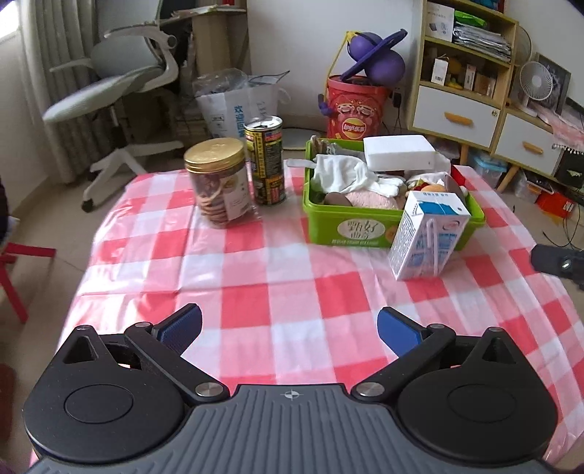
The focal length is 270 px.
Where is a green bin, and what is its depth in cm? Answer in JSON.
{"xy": [331, 224], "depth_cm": 33.2}
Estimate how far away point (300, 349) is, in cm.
26.1
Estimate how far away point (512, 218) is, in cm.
40.5
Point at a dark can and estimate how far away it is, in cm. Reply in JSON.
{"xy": [262, 132], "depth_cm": 33.9}
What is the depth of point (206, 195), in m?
0.35
